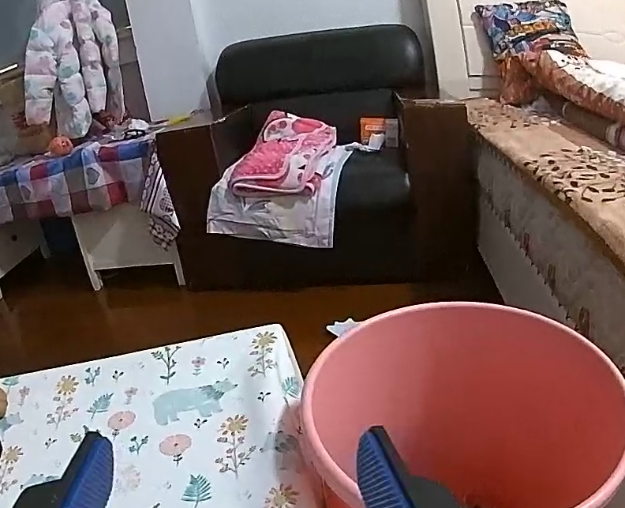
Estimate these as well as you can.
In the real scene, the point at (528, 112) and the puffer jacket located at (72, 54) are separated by 1.6 m, point to point.
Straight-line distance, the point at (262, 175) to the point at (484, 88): 1.0 m.
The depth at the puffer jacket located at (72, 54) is 1.5 m.
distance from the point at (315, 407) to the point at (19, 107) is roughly 1.9 m
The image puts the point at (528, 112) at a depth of 1.3 m.
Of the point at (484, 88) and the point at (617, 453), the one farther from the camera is the point at (484, 88).
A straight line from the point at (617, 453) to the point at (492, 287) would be 1.2 m long.
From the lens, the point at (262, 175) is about 1.3 m away.
